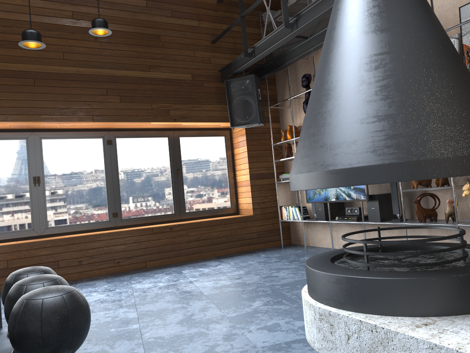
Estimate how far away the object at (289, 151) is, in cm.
604.8
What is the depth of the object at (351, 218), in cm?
492.5
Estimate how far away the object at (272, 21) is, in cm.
618.1
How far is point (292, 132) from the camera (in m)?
5.78
